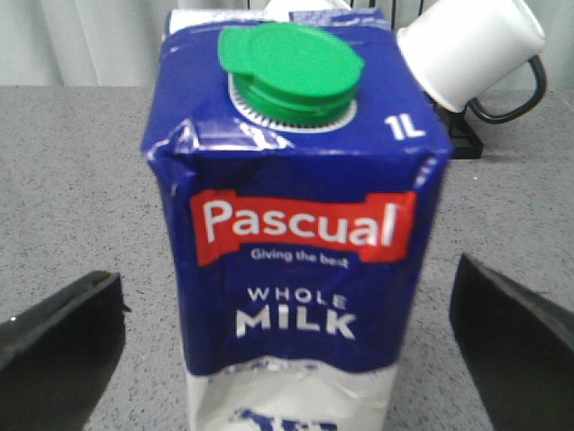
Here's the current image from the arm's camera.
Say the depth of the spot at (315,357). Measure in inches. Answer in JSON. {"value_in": 5.6}
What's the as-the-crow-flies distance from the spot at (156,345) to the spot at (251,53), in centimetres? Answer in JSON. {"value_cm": 22.5}
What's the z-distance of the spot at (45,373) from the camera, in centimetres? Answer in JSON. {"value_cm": 8.4}
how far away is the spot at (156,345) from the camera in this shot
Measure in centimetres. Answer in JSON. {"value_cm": 27.9}
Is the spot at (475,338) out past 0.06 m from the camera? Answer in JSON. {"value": true}
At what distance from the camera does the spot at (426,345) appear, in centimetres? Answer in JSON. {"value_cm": 28.0}
